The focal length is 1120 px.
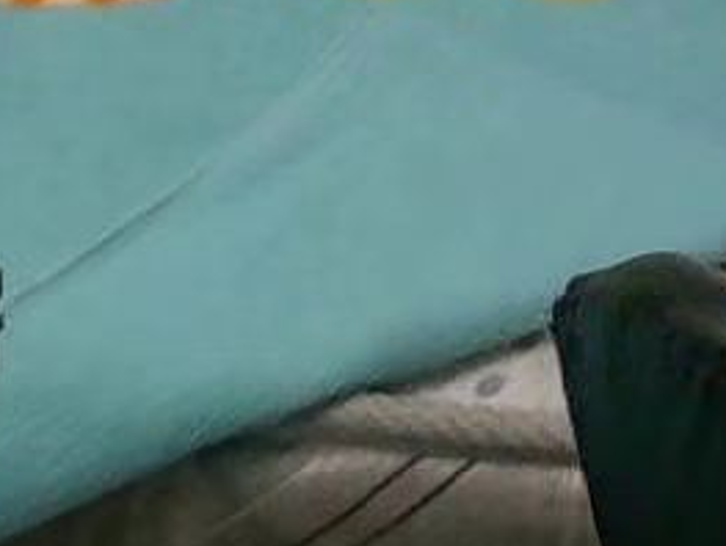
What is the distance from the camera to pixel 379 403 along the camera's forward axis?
10.29 inches

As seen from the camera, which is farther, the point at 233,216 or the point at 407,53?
the point at 407,53

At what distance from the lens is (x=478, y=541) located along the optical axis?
0.859 feet

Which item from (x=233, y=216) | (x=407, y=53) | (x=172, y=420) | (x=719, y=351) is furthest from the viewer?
(x=407, y=53)

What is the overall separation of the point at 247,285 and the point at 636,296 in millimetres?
193

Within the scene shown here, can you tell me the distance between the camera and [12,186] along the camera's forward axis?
30.2cm

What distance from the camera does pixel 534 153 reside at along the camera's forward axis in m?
0.319

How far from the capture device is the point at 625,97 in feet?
1.117

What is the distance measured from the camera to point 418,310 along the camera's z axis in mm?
278

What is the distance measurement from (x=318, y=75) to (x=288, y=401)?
0.121 m

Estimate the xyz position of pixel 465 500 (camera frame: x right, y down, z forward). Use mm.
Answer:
(22, 51, 259)

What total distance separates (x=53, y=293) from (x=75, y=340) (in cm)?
1.7

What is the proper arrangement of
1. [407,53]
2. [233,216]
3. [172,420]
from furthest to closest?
[407,53]
[233,216]
[172,420]

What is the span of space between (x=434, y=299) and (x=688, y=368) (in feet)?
0.653

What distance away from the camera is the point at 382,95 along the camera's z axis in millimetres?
334

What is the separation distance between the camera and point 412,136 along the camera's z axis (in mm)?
321

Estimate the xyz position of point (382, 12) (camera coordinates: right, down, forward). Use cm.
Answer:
(0.5, -8.3, 36.4)

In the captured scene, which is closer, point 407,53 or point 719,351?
point 719,351

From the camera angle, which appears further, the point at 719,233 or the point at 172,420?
the point at 719,233

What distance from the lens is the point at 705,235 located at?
0.990ft

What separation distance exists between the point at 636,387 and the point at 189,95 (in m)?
0.259

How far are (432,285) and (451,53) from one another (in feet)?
0.313

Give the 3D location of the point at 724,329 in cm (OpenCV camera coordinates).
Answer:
(2.4, 0.4, 8.3)
